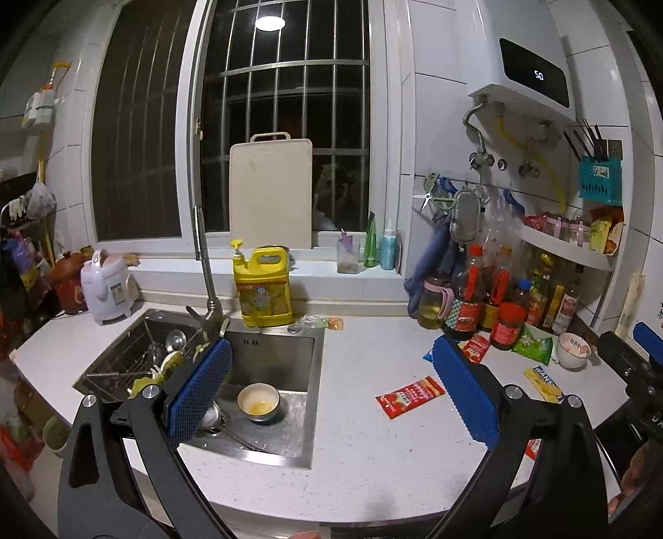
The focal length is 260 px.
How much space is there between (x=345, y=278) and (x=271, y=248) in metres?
0.23

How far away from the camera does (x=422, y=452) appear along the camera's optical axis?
0.33 metres

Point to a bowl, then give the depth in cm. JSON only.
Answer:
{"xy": [258, 402], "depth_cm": 63.4}

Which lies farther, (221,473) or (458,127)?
(458,127)

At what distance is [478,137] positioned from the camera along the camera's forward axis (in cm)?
54.8

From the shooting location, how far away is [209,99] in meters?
0.78

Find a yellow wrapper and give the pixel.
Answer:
[543, 382]

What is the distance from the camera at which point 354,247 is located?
76.4cm

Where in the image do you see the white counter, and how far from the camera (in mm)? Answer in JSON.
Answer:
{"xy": [373, 448], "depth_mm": 346}

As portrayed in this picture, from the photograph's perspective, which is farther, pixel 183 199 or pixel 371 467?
pixel 183 199

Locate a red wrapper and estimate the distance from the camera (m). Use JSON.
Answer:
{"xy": [410, 392], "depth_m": 0.457}

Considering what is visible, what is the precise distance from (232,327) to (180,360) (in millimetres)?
187

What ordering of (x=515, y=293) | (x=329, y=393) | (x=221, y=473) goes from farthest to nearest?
(x=515, y=293)
(x=329, y=393)
(x=221, y=473)

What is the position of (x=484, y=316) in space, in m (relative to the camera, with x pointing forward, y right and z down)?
(0.636, 0.438, 0.134)

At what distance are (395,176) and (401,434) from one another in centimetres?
65.3

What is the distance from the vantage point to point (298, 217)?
0.80 meters

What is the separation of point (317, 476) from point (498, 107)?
3.000ft

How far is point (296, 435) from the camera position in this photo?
56.8 centimetres

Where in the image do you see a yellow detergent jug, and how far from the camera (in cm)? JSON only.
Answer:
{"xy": [263, 290], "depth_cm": 63.3}

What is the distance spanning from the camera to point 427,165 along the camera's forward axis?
23.36 inches

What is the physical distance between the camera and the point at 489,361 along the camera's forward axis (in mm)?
525

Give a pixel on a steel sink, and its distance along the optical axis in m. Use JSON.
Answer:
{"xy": [290, 353], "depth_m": 0.670}

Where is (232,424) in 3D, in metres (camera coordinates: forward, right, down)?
(0.581, -0.283, 0.433)
